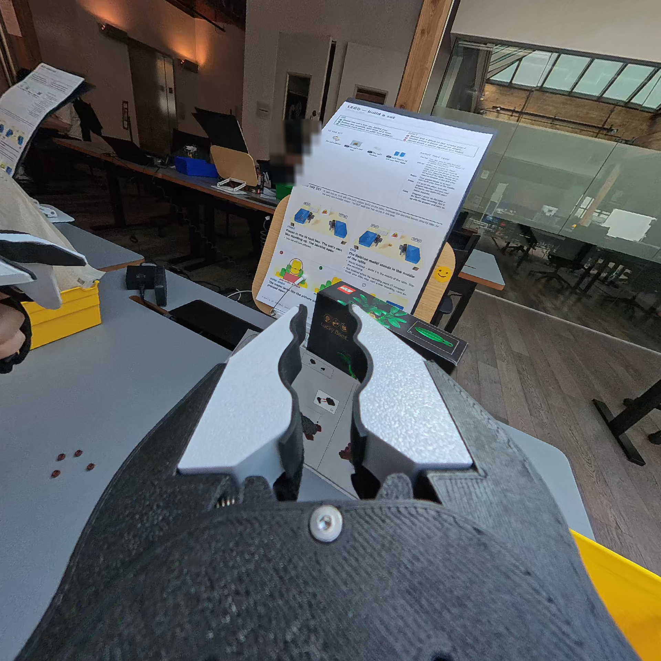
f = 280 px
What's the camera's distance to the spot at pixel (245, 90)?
I'd estimate 443 cm.
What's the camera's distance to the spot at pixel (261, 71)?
I'd estimate 422 cm.
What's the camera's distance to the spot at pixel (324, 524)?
I'd estimate 5 cm.
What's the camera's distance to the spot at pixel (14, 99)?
I'd estimate 86 cm.
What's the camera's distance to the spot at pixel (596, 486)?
I'd estimate 146 cm.
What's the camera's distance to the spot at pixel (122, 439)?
I'd estimate 41 cm.
